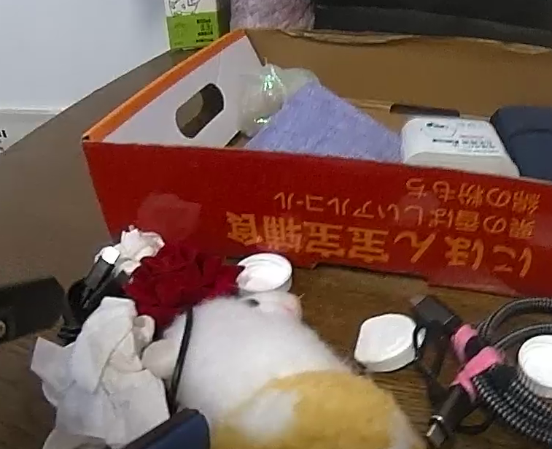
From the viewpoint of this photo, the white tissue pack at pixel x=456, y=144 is 29.8 centimetres away.
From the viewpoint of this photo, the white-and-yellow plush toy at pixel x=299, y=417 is 14.5 centimetres away.
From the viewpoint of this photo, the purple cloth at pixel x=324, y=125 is 36.3 centimetres away.
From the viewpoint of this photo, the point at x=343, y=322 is 25.4 centimetres away.
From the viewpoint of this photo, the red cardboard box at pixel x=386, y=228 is 25.4 centimetres away.
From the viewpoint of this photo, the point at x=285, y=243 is 28.1 centimetres away.
